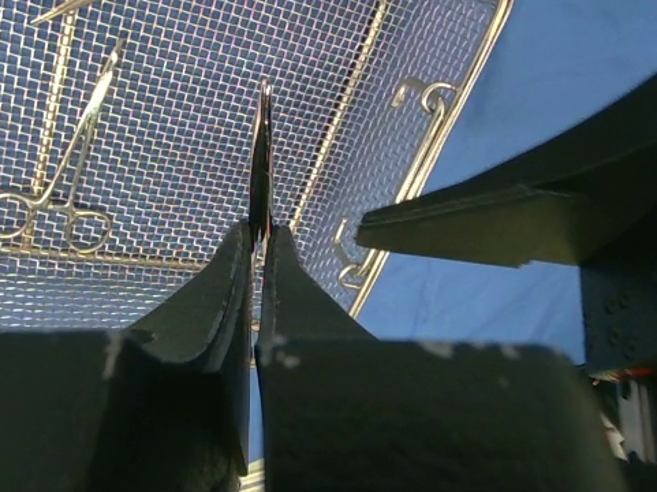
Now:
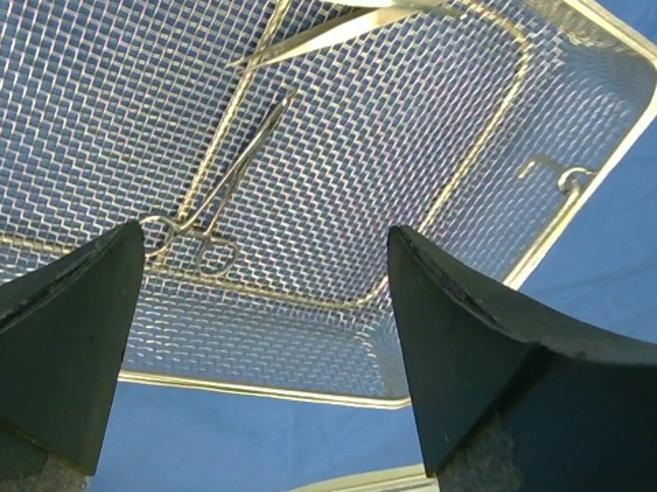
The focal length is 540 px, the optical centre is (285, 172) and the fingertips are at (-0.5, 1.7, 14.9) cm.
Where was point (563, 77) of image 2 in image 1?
out of view
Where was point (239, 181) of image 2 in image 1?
[90, 146]
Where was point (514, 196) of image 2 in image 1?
[392, 126]
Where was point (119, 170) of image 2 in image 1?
out of view
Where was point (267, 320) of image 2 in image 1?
[164, 290]
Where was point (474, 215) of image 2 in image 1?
[362, 153]
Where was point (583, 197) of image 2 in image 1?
[454, 114]
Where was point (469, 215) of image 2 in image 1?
[358, 153]
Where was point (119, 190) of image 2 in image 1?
out of view
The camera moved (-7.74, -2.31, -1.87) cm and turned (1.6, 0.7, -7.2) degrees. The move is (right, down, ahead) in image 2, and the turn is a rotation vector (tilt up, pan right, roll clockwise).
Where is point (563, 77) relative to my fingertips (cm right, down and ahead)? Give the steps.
In image 1: out of view, so can't triangulate
Estimated depth ≈ 30.9 cm
Right of the camera ≈ 16.1 cm
Down from the camera ≈ -5.5 cm
From the fingertips = (right, down, depth) - fingertips = (16.1, -5.5, 30.9) - (-0.5, 1.7, 14.9) = (16.6, -7.2, 16.0) cm
Would the fingertips close on that exact spot? no
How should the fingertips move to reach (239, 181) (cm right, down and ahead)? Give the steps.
In image 1: (90, 146)
Lens distortion: small
Corrected for the turn = (90, 146) rotated by (-1.6, -0.7, 7.2) degrees = (87, 136)
Disparity in x = 87 - 239 = -152 px
Pixels from centre = 87 - 285 = -198 px
Depth = (focal length · move right - pixels from centre · move ahead) / disparity = (540 · (-7.74) - (-198) · (-1.87)) / (-152) = (-4179.6 - 370.26) / (-152) = -4549.86 / (-152) = 29.9 cm
Right of the camera = (x - centre x) · depth / focal length = (239 - 285) · 29.9 / 540 = -2.5 cm
Down from the camera = (y - centre y) · depth / focal length = (181 - 172) · 29.9 / 540 = 0.5 cm
From the fingertips = (right, down, depth) - fingertips = (-2.5, 0.5, 29.9) - (-0.5, 1.7, 14.9) = (-2.0, -1.2, 15.0) cm
Would the fingertips close on that exact spot? no
